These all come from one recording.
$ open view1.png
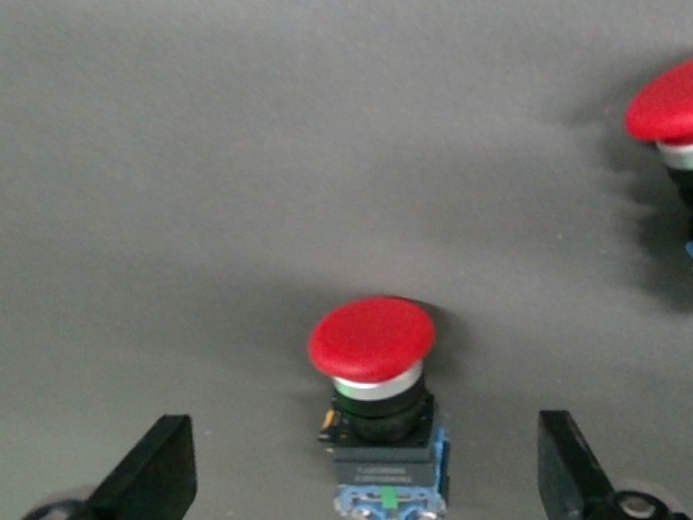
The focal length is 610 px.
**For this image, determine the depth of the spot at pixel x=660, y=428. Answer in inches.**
7.9

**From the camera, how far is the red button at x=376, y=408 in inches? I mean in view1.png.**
7.5

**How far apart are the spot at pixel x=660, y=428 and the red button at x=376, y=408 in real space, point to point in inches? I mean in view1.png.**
3.9

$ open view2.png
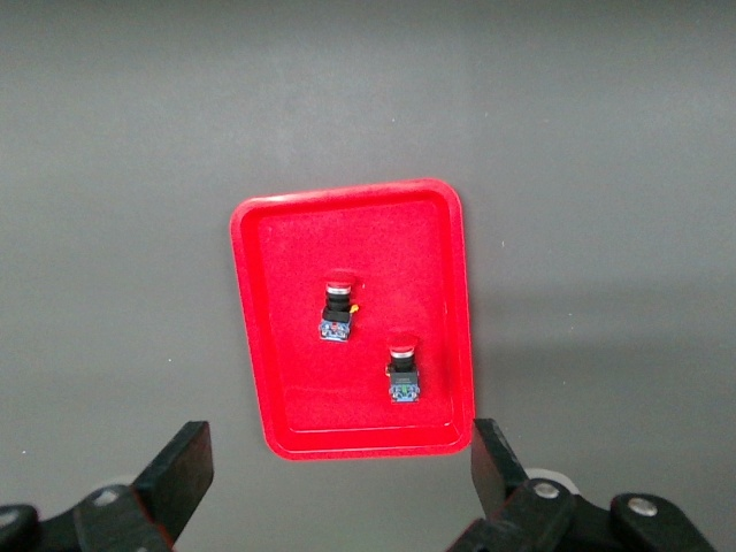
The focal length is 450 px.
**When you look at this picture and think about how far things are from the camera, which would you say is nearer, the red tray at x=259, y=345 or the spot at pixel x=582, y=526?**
spot at pixel x=582, y=526

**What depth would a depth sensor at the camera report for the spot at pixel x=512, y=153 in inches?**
19.4

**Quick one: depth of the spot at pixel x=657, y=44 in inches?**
18.0

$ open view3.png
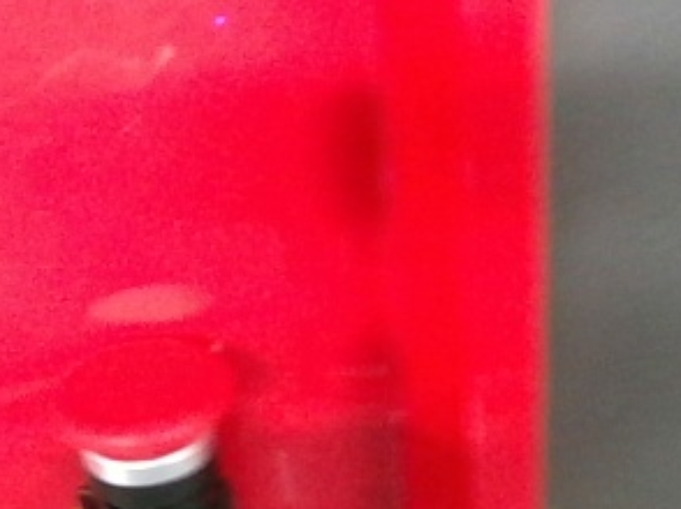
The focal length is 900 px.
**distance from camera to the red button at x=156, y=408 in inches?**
7.3

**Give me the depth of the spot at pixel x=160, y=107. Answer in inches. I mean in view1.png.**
7.7

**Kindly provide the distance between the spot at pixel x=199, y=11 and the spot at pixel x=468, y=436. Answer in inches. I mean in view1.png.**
6.6

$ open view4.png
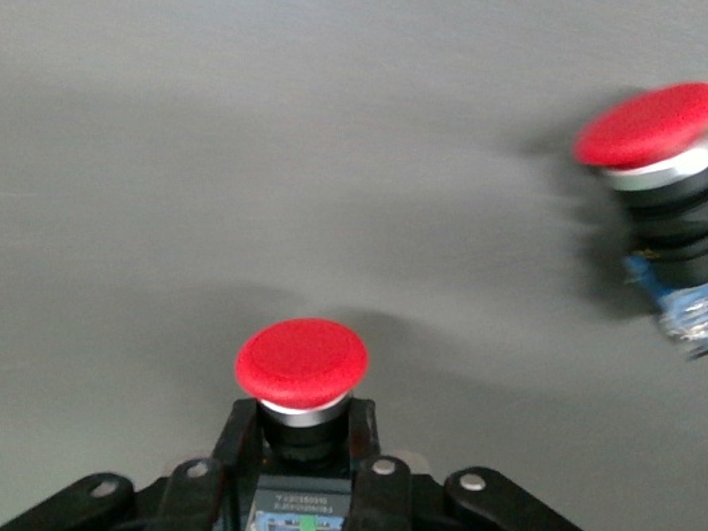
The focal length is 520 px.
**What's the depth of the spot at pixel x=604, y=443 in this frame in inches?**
8.4

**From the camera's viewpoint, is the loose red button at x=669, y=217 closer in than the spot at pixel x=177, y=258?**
yes

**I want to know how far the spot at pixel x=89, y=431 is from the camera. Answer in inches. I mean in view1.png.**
10.2

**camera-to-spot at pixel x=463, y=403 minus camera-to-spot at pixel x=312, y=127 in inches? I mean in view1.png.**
1.1

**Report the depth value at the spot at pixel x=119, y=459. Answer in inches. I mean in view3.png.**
7.0

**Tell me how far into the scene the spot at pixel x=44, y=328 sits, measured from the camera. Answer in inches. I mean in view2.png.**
23.3

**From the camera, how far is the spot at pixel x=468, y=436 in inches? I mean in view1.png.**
8.7

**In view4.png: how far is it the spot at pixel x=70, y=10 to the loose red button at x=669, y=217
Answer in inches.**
8.1

